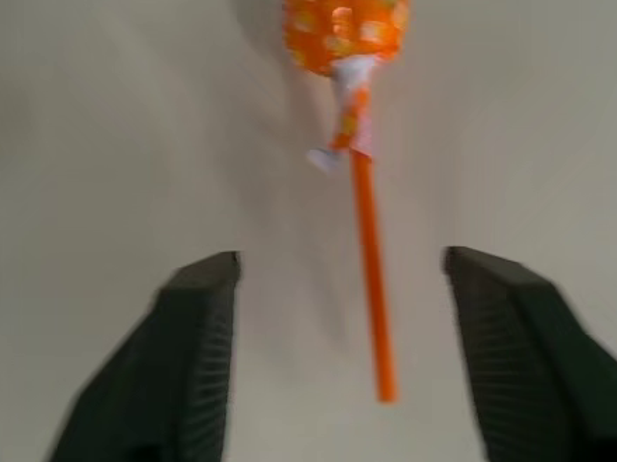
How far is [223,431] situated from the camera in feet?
0.268

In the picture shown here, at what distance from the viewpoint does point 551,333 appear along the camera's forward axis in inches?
2.70

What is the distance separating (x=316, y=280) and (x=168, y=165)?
0.148 ft

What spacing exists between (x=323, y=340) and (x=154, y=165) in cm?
5.8

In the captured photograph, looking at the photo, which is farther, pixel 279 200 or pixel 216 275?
pixel 279 200

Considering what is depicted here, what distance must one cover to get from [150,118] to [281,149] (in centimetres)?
3.3

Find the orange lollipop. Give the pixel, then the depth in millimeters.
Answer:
[348, 20], 117 millimeters

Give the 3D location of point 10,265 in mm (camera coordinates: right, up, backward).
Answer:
(-71, -8, -133)

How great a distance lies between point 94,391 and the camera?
0.069 m

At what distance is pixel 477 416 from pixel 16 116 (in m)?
0.124

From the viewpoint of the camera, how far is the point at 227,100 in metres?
0.135

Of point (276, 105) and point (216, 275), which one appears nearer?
point (216, 275)

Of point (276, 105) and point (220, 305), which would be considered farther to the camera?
point (276, 105)

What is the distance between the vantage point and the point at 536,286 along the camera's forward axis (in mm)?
76

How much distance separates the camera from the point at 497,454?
78mm

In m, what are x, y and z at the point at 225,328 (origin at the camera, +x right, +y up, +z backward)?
(-0.012, -0.015, -0.084)

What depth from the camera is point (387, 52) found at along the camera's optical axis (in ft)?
0.396

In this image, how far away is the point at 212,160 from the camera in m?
0.131
